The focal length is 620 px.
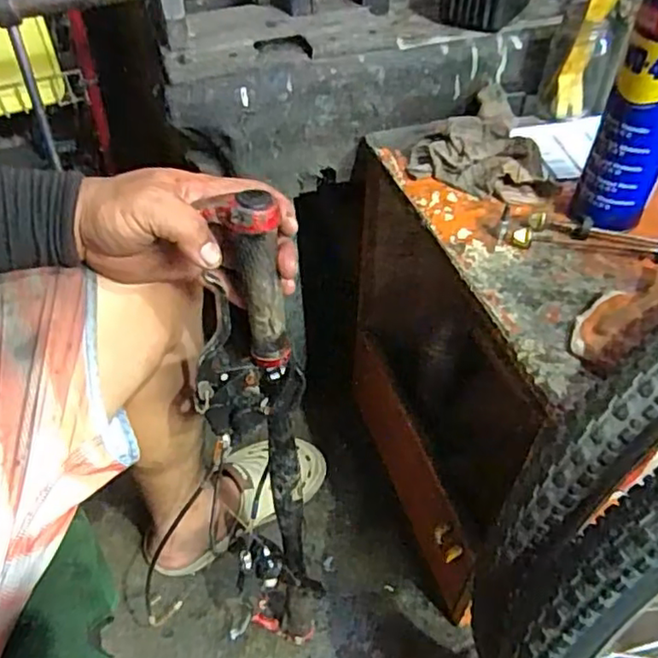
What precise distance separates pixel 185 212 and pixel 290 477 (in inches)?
10.94

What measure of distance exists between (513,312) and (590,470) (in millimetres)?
167

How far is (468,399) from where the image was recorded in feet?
3.072

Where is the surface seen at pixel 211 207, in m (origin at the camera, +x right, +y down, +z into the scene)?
(-0.083, -0.082, 0.439)

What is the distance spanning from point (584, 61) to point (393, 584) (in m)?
0.679

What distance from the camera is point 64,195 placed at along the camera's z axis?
0.456 meters

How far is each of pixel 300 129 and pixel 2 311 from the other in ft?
1.344

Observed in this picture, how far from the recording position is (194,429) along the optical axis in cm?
64.8

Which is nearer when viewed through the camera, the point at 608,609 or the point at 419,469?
the point at 608,609

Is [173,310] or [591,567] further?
[173,310]

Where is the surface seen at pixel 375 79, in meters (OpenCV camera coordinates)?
(0.049, -0.274, 0.738)

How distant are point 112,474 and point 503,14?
2.157ft

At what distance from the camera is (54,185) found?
0.453m

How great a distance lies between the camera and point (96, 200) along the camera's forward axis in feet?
1.407

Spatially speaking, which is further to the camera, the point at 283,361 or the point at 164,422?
the point at 164,422

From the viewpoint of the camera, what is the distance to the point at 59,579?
0.532m

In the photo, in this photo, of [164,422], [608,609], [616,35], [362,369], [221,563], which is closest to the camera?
[608,609]

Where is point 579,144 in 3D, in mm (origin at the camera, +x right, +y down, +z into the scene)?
(280, -204, 754)

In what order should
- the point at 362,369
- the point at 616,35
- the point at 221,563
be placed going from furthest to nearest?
the point at 362,369, the point at 221,563, the point at 616,35

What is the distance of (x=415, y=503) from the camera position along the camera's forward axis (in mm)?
904

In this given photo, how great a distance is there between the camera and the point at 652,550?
1.205 ft

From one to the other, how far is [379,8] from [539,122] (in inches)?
8.72

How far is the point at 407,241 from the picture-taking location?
856 millimetres
